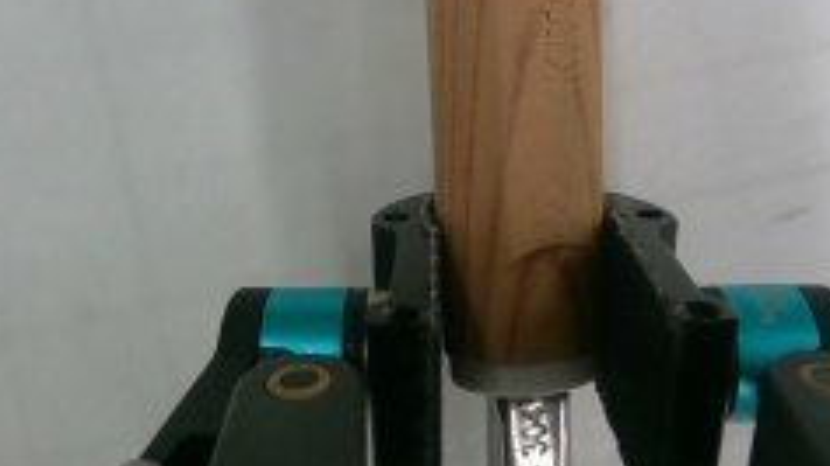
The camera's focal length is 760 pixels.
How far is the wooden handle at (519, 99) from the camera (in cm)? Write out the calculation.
Actual size ≈ 1.9 cm
Opposite edges: (436, 102), (600, 98)
Size in pixels = sqrt((600 - 436)^2 + (102 - 98)^2) = 164 px
Depth = focal length * actual size / size in pixels = 760 * 1.9 / 164 = 8.8 cm
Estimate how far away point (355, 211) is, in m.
0.12
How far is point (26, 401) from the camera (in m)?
0.11
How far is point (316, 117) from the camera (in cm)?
11.5
